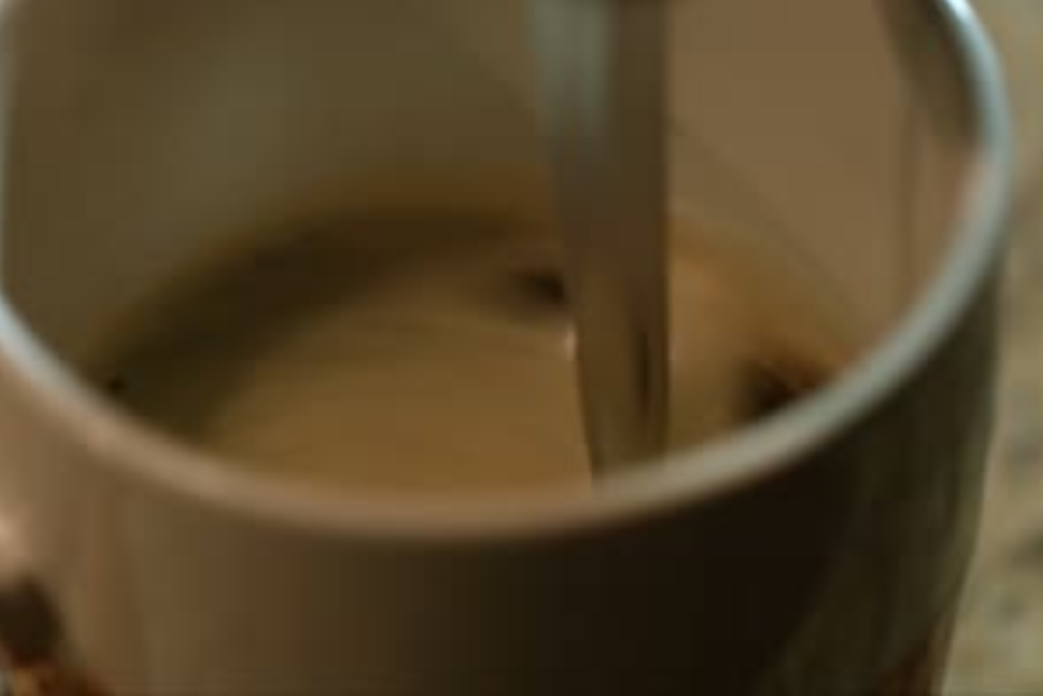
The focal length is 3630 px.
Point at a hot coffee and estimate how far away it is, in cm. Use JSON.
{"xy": [432, 351], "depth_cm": 36.0}
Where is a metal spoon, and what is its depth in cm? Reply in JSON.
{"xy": [610, 204], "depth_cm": 29.1}
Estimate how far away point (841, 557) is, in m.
0.268
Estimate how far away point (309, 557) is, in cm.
25.8
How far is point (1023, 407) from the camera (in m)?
0.381
